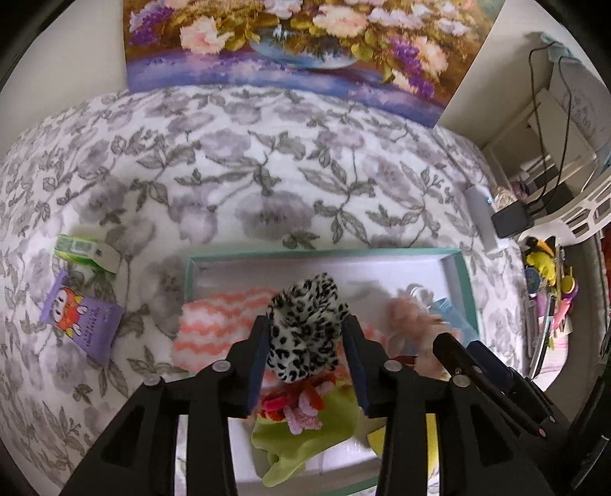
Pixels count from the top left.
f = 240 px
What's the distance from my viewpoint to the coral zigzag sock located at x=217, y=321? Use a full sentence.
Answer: In this image, the depth of the coral zigzag sock located at x=217, y=321 is roughly 0.158 m.
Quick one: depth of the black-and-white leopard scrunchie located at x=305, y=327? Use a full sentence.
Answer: The estimated depth of the black-and-white leopard scrunchie located at x=305, y=327 from the camera is 0.131 m.
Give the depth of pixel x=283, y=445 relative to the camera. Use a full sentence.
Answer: Measured from the camera, pixel x=283, y=445 is 0.126 m away.
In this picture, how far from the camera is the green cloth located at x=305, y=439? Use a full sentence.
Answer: In camera coordinates, the green cloth located at x=305, y=439 has a depth of 0.130 m.
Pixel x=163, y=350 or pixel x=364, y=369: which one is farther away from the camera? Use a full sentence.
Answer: Between pixel x=163, y=350 and pixel x=364, y=369, the one lying at greater depth is pixel x=163, y=350.
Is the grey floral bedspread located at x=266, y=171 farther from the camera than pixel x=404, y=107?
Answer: no
